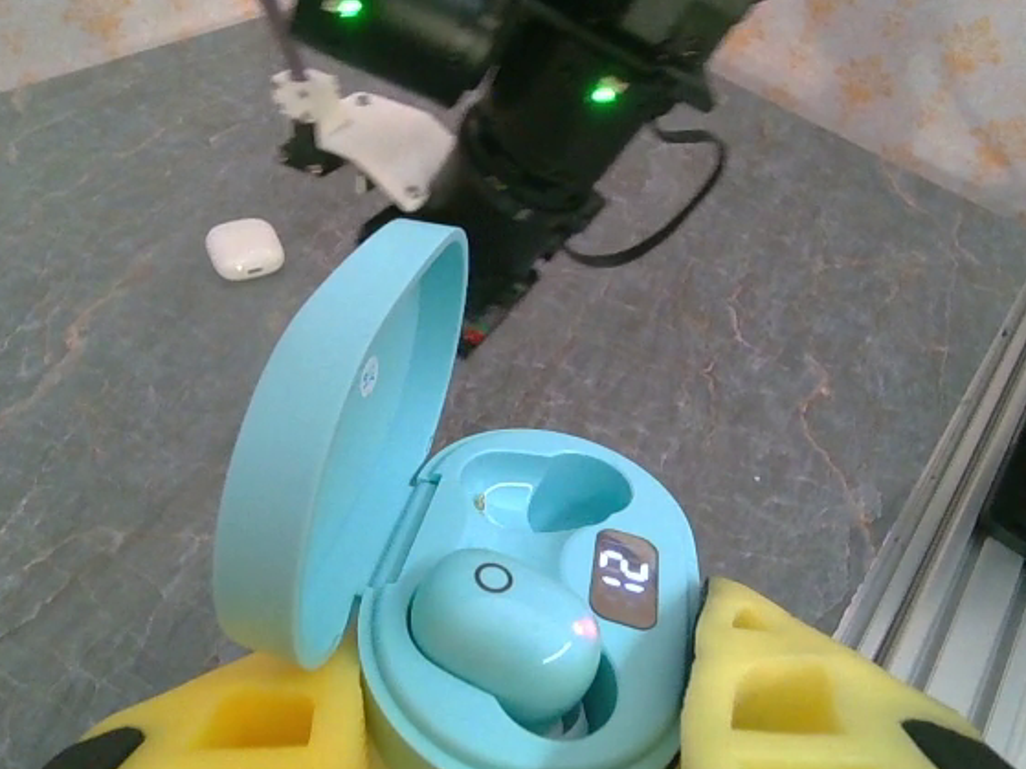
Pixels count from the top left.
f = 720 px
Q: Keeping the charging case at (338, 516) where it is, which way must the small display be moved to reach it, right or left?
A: Left
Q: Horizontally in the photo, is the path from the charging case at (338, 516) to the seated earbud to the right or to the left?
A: Right
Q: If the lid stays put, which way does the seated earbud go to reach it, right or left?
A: Left
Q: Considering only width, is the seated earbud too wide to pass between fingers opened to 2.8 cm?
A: No
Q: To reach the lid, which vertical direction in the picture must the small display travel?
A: Up
